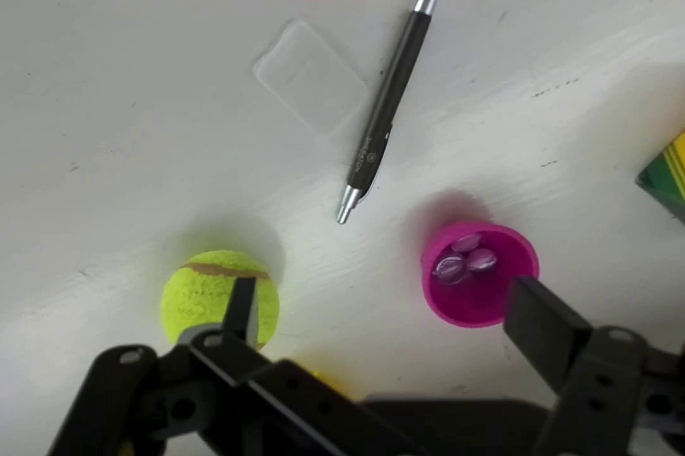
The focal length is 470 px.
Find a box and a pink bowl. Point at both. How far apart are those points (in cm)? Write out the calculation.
Box: at (670, 176), depth ≈ 23.8 cm
Pink bowl: at (467, 303), depth ≈ 25.6 cm
Difference in the image plane ≈ 11.9 cm
Depth difference = 25.6 − 23.8 = 1.8 cm
Total distance = √(difference in the image plane² + depth difference²) = √(11.9² + 1.8²) = 12.0 cm
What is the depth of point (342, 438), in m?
0.07
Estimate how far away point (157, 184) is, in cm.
26.3
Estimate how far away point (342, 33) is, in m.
0.23
